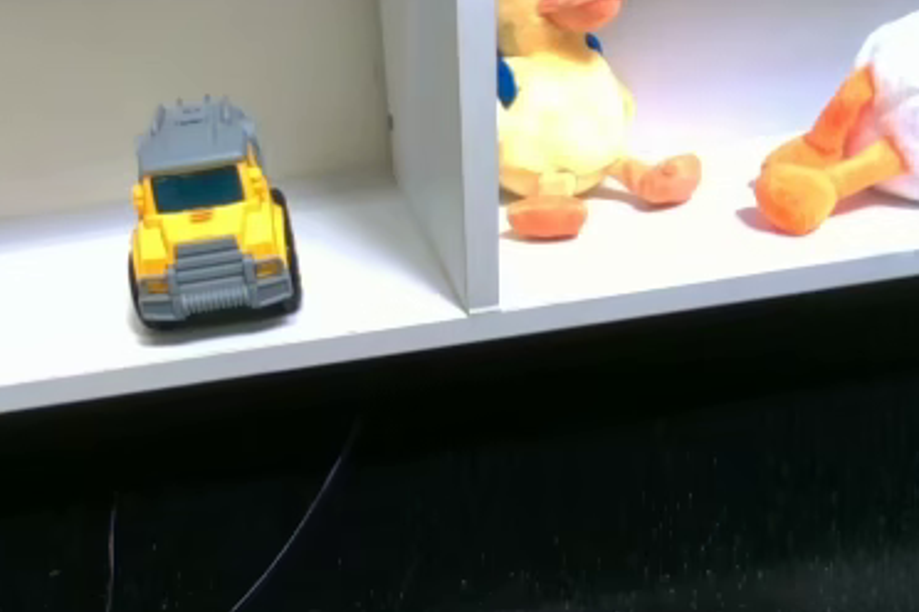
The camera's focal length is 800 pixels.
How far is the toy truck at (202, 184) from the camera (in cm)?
30.6
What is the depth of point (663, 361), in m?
0.438
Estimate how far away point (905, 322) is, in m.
0.446
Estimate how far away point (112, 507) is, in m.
0.382
